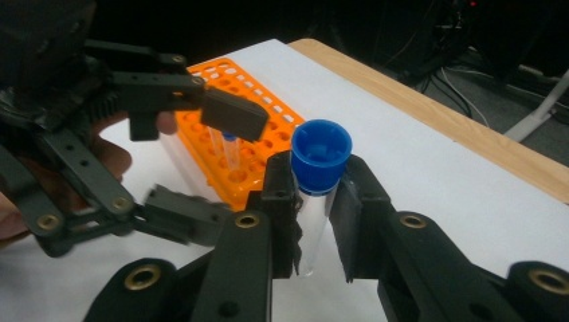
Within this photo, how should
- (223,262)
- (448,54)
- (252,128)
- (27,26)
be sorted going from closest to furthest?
(223,262) → (27,26) → (252,128) → (448,54)

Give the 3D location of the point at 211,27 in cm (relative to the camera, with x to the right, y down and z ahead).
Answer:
(-27.7, -50.9, 111.1)

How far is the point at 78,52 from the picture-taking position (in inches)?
5.98

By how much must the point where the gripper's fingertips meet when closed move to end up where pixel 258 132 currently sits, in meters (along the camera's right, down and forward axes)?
(-0.025, -0.025, 0.073)

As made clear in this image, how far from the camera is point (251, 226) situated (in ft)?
0.220

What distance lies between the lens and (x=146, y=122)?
0.552ft

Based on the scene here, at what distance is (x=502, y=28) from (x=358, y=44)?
733mm

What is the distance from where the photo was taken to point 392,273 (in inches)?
2.73

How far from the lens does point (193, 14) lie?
1024 mm

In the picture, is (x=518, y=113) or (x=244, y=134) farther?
(x=518, y=113)

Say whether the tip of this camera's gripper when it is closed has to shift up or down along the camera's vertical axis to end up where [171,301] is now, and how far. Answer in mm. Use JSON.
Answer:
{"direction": "down", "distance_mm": 19}

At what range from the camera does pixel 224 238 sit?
0.209ft

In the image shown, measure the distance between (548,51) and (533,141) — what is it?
2.386 ft

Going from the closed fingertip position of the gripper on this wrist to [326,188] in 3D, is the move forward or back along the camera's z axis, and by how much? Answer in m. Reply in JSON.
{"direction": "back", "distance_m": 0.033}

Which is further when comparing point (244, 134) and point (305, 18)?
point (305, 18)

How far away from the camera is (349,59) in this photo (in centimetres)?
58.6

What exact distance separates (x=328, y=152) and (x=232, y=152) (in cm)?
18.3

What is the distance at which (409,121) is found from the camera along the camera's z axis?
1.366 feet

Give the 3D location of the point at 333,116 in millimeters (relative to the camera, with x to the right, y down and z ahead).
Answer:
(72, -65, 424)

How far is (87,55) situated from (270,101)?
0.240m

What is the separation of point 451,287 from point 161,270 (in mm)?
52

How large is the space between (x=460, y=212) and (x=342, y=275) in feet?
0.498

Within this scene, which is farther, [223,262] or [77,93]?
[77,93]

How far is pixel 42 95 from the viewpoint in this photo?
0.131 meters

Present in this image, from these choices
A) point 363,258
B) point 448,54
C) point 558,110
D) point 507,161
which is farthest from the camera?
point 448,54

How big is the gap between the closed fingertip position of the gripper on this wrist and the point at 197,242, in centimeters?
5.9

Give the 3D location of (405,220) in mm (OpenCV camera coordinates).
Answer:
(29, 14, 69)
